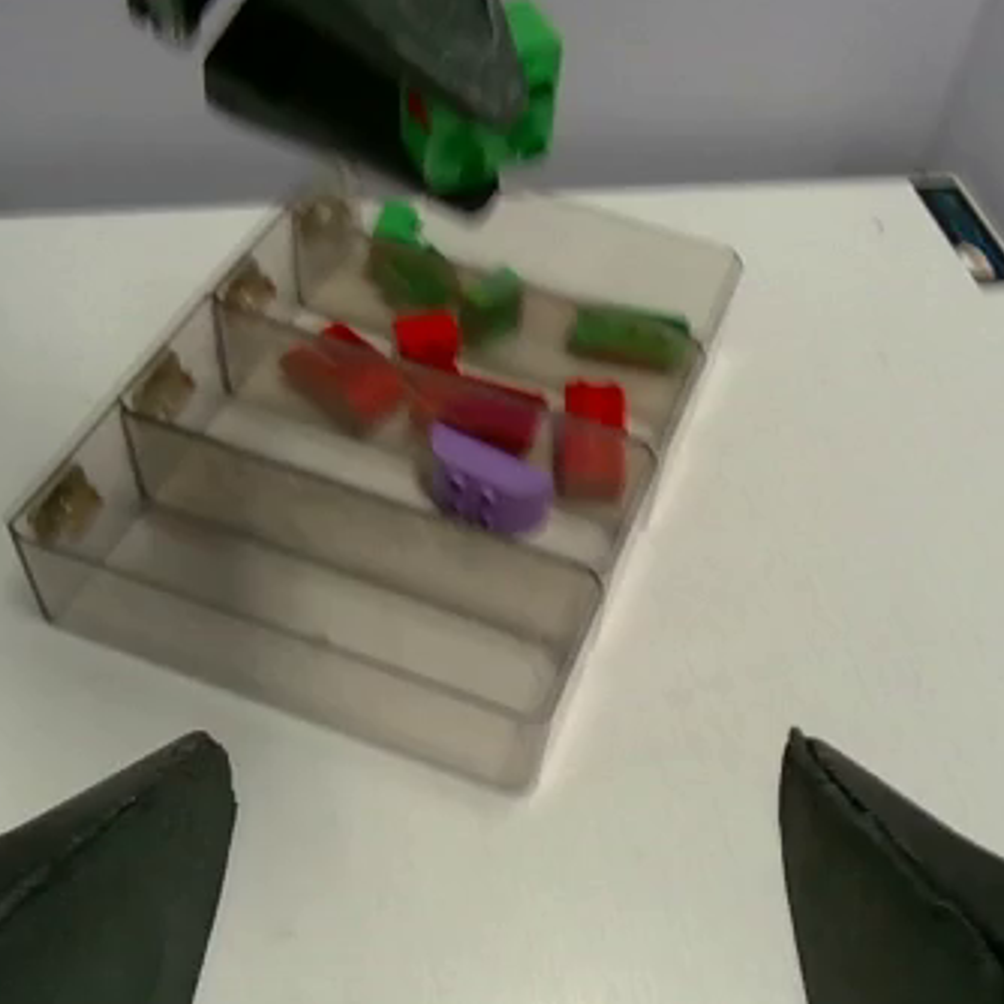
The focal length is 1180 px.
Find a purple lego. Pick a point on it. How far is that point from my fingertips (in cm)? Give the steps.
Where the fingertips would meet: at (504, 765), depth ≈ 14.9 cm
Purple lego: at (488, 488), depth ≈ 54.3 cm
Ahead = object depth - fingertip depth = 54.3 - 14.9 = 39.4 cm
Right of the fingertips ≈ -2.4 cm
Down from the fingertips ≈ -8.3 cm
Total distance = sqrt(ahead^2 + right^2 + down^2) = sqrt(39.4^2 + (-2.4)^2 + (-8.3)^2) = 40.3 cm
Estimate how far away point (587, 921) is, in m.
0.459
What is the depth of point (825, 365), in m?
0.670
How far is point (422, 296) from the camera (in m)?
0.637
